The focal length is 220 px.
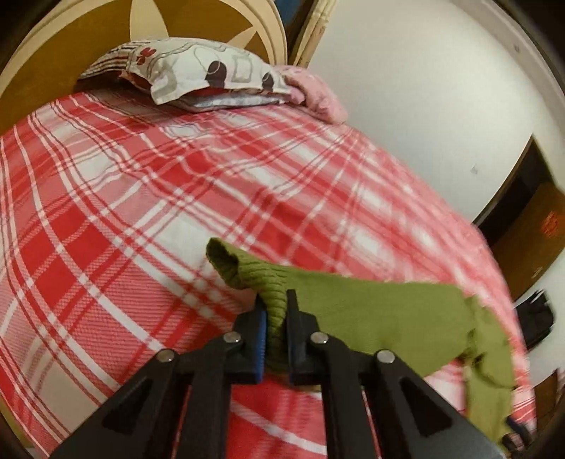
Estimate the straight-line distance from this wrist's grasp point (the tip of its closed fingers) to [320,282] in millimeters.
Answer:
58

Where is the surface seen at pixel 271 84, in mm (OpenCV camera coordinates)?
(-15, -469, 526)

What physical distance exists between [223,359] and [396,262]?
28.4cm

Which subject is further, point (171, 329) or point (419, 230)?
point (419, 230)

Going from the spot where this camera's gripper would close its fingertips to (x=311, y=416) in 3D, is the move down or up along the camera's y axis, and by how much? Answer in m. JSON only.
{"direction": "down", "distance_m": 0.081}

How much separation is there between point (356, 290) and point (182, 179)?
205mm

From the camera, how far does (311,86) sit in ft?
2.46

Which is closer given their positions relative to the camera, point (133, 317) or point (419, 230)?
point (133, 317)

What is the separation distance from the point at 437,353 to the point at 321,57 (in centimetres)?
186.3

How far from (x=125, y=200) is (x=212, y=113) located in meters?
0.33

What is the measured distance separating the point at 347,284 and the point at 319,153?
340 mm

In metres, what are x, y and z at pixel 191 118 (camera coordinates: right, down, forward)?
(-0.157, -0.227, 0.334)

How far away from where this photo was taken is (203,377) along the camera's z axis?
2.22 inches

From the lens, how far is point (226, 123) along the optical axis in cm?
37.4

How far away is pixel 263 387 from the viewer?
111mm

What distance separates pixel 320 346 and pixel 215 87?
44.4 cm

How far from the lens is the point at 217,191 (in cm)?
21.0

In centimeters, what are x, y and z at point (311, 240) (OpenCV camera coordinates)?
(3.7, 0.0, 22.1)

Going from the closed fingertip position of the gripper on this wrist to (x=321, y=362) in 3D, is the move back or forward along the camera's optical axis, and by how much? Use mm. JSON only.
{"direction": "back", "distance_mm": 61}

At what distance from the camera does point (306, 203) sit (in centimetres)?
26.8

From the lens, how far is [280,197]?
0.812 feet

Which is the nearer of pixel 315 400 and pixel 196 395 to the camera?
pixel 196 395

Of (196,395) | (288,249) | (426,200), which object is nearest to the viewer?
(196,395)

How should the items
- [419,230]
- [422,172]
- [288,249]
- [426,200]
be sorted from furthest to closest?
[422,172]
[426,200]
[419,230]
[288,249]

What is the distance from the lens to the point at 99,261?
116 mm

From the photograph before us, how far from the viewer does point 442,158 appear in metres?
1.53

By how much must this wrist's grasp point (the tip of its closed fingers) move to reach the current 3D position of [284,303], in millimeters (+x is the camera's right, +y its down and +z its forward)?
(5, -3, -24)
